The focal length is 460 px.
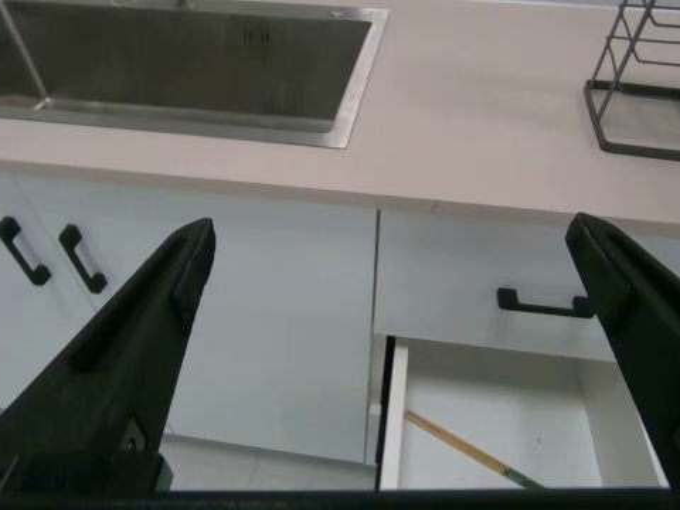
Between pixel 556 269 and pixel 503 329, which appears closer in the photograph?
pixel 556 269

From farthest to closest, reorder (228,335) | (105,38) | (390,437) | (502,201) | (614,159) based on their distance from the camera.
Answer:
(105,38), (228,335), (390,437), (614,159), (502,201)

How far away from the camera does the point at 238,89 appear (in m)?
0.875

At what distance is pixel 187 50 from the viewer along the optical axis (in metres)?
0.847

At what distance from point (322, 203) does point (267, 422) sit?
20.95 inches

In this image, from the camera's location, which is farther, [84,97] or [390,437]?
[84,97]

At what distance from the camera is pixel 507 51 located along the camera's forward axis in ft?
2.230

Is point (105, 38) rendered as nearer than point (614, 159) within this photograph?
No

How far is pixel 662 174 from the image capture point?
44.9cm

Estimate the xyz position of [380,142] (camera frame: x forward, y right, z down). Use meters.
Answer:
(0.491, 0.043, -0.118)

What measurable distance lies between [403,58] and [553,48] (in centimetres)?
23.0

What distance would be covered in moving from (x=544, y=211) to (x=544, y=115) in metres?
0.186

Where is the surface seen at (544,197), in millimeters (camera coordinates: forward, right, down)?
(422, 189, -53)

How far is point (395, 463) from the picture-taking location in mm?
535

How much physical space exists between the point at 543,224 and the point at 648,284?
0.342 metres

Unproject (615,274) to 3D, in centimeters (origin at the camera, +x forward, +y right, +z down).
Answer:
(10.5, 6.4, 0.4)

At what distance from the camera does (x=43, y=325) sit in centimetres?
71.6

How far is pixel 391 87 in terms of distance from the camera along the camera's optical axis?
1.935ft

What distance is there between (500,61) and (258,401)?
647mm

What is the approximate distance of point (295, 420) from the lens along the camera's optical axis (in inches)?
31.57

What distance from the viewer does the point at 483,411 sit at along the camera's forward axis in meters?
0.713

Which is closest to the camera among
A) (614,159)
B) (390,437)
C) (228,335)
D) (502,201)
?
(502,201)

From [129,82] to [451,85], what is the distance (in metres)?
0.636
